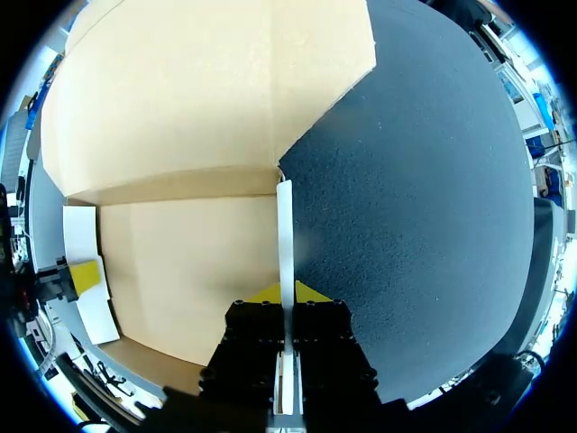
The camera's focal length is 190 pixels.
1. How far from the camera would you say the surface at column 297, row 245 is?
Roughly 11cm
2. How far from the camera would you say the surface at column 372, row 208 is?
Roughly 11cm
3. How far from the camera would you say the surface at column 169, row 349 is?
Roughly 11cm
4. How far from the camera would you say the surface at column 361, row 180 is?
Roughly 11cm
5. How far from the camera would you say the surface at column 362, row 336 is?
Roughly 11cm
